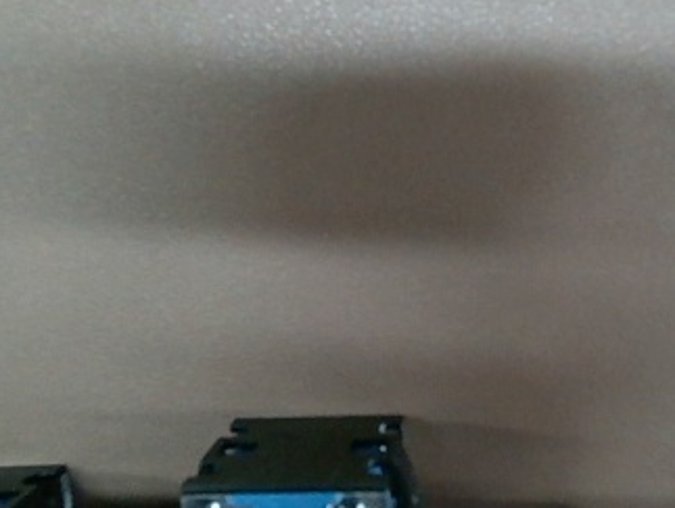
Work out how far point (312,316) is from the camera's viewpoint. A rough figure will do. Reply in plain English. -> The camera is 6 inches from point (312,316).
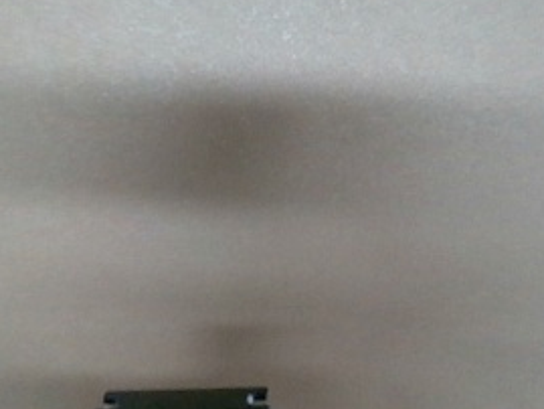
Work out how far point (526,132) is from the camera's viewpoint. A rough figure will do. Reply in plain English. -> The camera is 8 inches from point (526,132).
